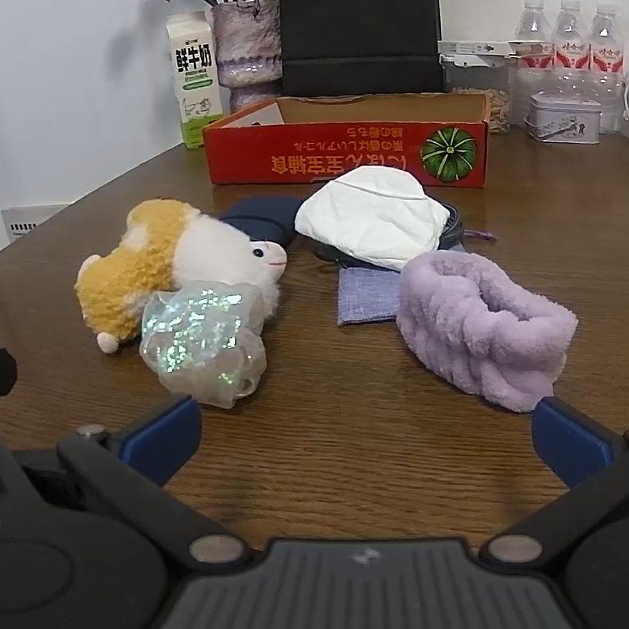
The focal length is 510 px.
What does the headband seen at (478,327) measure across, in centimetres? Number only.
6
Which is closer: the pouch seen at (370,223), the bag seen at (202,340)?
bag
How long is the headband seen at (478,327) physically, in centimetres? Number only.
9
distance camera the headband seen at (478,327)
In centimetres, please. Number only.
21
